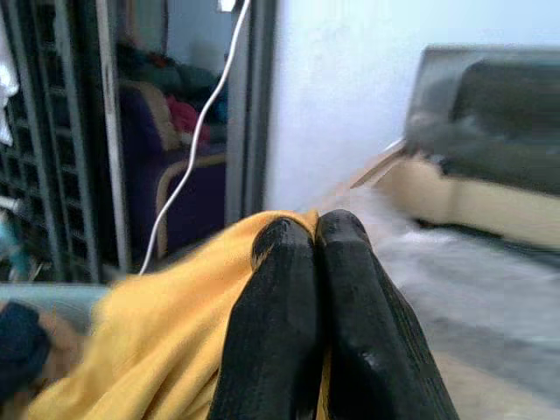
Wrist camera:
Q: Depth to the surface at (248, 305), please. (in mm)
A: around 63 millimeters
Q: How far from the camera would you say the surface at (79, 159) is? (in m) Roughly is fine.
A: around 1.15 meters
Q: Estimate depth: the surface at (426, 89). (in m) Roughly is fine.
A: around 0.48 meters
